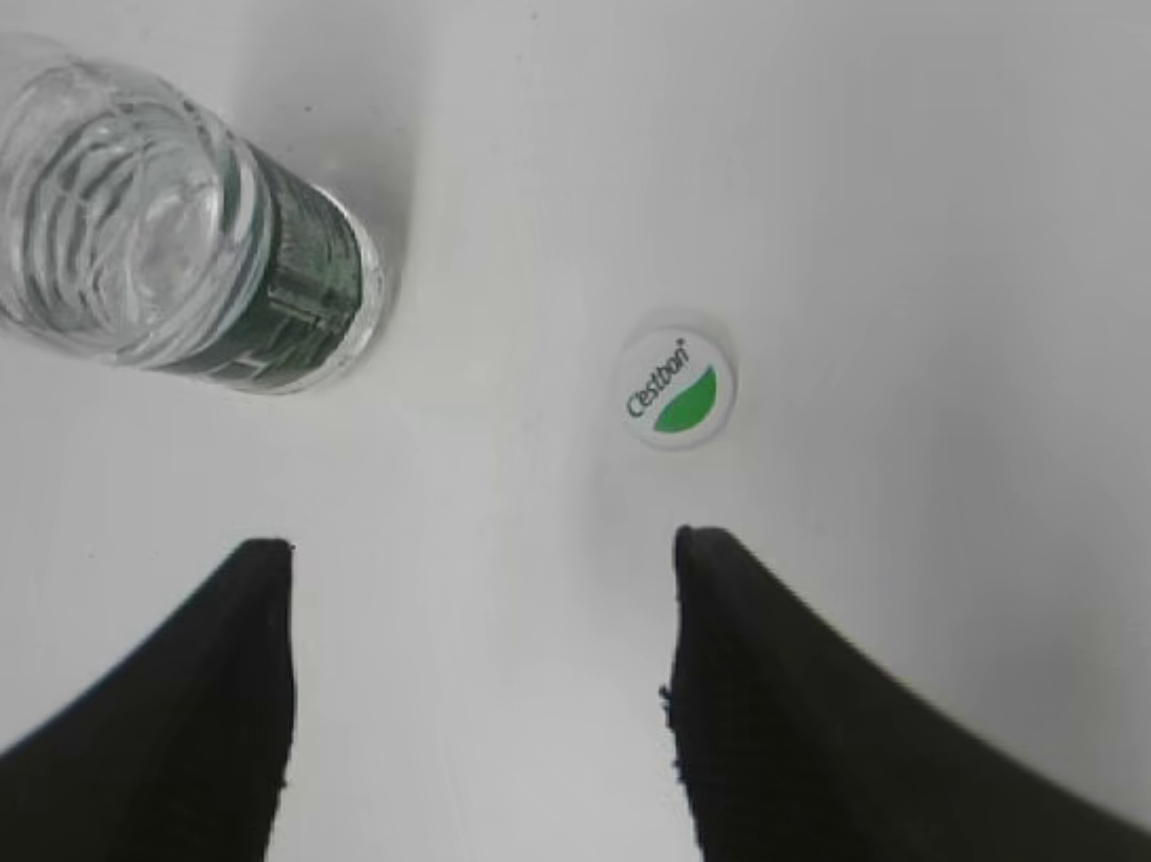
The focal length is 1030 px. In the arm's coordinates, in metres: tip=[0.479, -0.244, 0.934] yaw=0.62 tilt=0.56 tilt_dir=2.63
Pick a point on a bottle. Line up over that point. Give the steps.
Bottle: at (77, 201)
Spot straight below the gripper: (625, 540)
Error right in the image ≈ -0.079 m
Error up in the image ≈ 0.064 m
Image right, in the arm's axes = (cos(yaw), sin(yaw)) = (cos(0.62), sin(0.62)) = (0.814, 0.581)
Image up, in the arm's axes = (-sin(yaw), cos(yaw)) = (-0.581, 0.814)
Move = error right × image right + error up × image up = -0.079 × (0.814, 0.581) + 0.064 × (-0.581, 0.814) = (-0.101, 0.006) m
Goal = tip + move = (0.479, -0.244) + (-0.101, 0.006) = (0.378, -0.238) m
Distance to move = √((-0.101)² + 0.006²) = 0.101 m
Lined up to begin with (within 0.02 m)? 0.101 ≥ 0.02, so no
